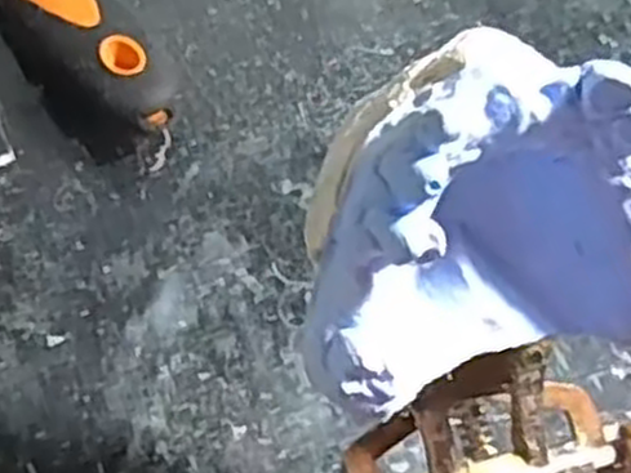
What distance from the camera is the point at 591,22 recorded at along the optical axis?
344 mm

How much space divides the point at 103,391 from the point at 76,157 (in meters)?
0.078

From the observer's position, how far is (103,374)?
0.875 ft

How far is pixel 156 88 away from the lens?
0.292 m

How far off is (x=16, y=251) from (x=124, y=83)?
58 mm

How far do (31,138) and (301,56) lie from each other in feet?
0.300

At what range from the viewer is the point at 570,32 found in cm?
34.2

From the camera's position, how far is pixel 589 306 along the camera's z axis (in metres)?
0.178

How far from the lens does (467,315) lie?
175 mm

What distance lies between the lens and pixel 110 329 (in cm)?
27.3

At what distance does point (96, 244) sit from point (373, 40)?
0.116 metres

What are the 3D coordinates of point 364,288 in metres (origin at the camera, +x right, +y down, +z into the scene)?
(0.007, 0.008, 0.154)

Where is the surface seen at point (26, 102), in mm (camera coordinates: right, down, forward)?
(-92, -42, 312)

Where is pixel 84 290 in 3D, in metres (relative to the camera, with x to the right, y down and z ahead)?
(-0.065, 0.015, 0.280)

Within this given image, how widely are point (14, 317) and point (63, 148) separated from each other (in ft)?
0.191

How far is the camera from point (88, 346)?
27.1 centimetres

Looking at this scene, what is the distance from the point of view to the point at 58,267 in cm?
28.4

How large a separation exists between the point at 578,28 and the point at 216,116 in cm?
12.6
